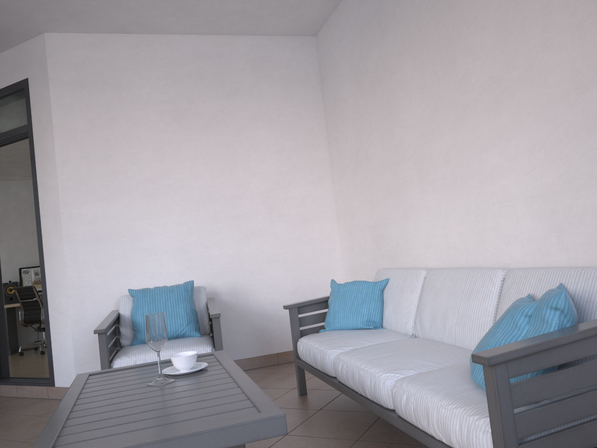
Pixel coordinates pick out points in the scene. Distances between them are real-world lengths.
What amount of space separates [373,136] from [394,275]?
3.70 ft

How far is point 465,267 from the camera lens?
2618mm

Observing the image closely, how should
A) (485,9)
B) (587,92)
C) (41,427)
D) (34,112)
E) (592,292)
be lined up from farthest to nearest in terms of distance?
1. (34,112)
2. (41,427)
3. (485,9)
4. (587,92)
5. (592,292)

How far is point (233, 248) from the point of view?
4.41 metres

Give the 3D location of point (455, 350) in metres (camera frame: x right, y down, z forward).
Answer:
(0.72, 0.58, 2.36)

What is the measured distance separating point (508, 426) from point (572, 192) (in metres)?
1.13

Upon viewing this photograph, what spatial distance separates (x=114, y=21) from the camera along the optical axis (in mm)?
4064

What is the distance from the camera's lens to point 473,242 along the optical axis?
9.20 feet

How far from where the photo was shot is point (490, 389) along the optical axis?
1.45 meters

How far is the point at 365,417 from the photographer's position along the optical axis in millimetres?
2832

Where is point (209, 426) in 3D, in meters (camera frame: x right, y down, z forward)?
(-0.25, 0.58, 1.48)

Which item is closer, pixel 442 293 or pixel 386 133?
pixel 442 293

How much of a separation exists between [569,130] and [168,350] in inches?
104

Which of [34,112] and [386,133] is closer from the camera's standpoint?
[386,133]

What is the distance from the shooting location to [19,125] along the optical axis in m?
4.32

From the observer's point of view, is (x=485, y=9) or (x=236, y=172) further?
(x=236, y=172)

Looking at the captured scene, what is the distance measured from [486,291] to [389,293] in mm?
931

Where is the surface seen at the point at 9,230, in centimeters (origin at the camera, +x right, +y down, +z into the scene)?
(-463, 10, 827)

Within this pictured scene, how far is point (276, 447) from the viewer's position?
254 centimetres

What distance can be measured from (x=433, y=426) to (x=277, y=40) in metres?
3.80

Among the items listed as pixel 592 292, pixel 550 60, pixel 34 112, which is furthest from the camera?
pixel 34 112

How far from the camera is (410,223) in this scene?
3.43 metres

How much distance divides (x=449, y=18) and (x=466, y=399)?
2.06 m
